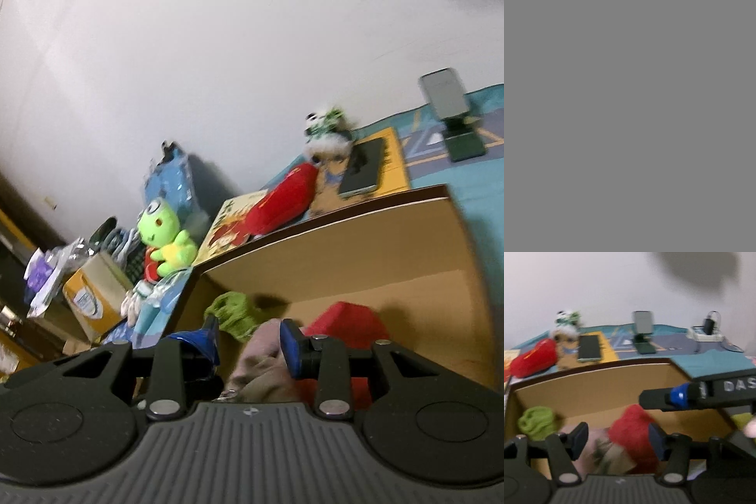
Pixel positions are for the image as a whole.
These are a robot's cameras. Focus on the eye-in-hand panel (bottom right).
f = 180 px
Q1. Compute the depth of the green sock ball at (537, 422) in camera coordinates.
A1. 25.2 centimeters, roughly.

Q2. How far into the scene is the red plush at (534, 359), counting from the camera?
A2. It's 42.9 centimeters away.

Q3. What depth does the camera see the open cardboard box at (592, 391) at?
A3. 33.2 centimeters.

